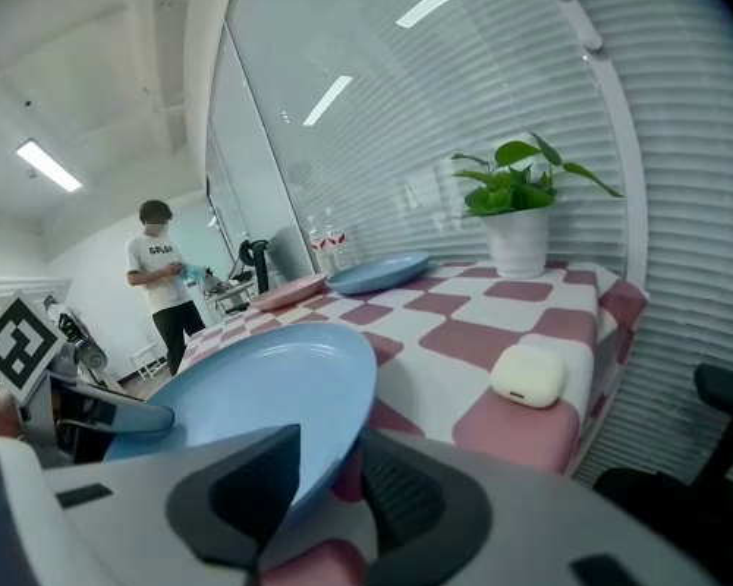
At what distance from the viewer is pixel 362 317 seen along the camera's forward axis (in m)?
0.33

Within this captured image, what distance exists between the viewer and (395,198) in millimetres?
592

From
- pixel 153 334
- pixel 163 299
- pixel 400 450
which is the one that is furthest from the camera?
pixel 153 334

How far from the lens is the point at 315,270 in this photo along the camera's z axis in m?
1.08

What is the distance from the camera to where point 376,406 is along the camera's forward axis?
0.15m

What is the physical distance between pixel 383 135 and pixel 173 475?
674 millimetres

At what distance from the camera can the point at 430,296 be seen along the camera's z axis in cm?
33.6

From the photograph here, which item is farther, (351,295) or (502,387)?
(351,295)

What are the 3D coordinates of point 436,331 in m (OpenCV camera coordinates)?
(0.075, 0.040, 0.231)

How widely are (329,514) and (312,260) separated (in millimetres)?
1060

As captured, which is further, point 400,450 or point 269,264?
point 269,264

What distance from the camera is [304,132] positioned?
72.0cm

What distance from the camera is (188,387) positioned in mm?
185

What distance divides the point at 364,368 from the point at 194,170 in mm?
4203

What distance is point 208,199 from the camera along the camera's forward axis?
2.89 metres

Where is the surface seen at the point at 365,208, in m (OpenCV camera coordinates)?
(0.001, -0.265, 0.688)

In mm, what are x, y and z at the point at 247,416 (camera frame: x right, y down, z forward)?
(-95, 99, 145)

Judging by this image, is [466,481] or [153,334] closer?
[466,481]

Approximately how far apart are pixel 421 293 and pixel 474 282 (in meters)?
0.09

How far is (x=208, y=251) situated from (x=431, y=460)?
12.724 ft

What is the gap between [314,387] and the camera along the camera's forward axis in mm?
163

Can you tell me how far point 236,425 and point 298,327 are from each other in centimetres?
12.4

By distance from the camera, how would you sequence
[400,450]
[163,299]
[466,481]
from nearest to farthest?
[466,481], [400,450], [163,299]
